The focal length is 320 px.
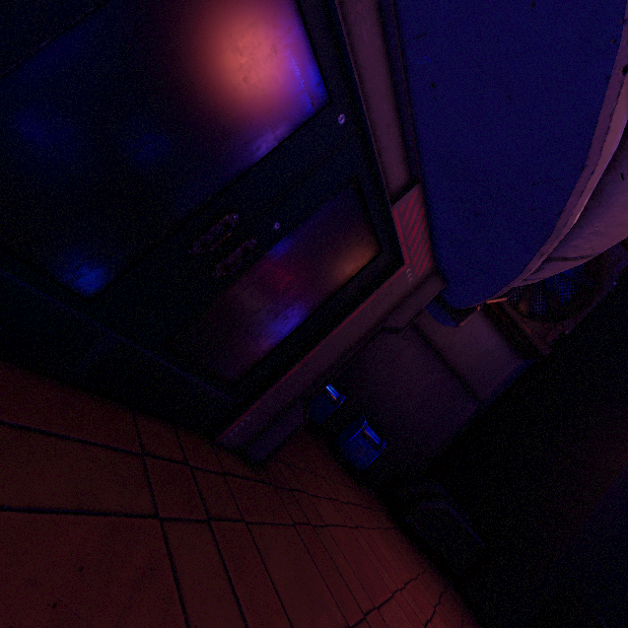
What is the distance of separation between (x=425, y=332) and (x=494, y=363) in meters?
2.41

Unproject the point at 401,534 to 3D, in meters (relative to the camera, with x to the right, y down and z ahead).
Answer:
(2.03, 5.09, 7.27)

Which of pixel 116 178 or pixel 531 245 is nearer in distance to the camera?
pixel 116 178

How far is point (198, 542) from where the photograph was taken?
1897 mm

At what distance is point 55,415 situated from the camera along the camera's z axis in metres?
1.74

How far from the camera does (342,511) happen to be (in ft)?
15.8

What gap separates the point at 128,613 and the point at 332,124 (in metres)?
2.73

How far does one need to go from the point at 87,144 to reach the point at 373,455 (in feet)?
27.2

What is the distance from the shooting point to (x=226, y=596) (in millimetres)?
1761

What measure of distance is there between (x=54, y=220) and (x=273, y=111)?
4.30 feet

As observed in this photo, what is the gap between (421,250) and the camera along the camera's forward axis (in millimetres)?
3252

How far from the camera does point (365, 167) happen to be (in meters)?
2.40

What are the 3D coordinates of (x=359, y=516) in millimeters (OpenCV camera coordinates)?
(786, 3473, 5420)

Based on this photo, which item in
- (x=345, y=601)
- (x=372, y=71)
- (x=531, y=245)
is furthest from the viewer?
(x=345, y=601)

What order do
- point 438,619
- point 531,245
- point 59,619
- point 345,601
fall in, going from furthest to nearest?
point 438,619
point 345,601
point 531,245
point 59,619

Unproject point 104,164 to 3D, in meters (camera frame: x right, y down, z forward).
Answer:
(-1.03, -0.74, 1.56)

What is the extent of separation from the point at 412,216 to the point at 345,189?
0.79 m

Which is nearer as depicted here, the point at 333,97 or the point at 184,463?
the point at 333,97

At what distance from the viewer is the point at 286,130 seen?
1966 millimetres

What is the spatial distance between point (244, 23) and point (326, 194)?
1.05 meters

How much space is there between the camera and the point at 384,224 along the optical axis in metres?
2.85

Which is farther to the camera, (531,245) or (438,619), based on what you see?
(438,619)

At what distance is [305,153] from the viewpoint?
207 centimetres
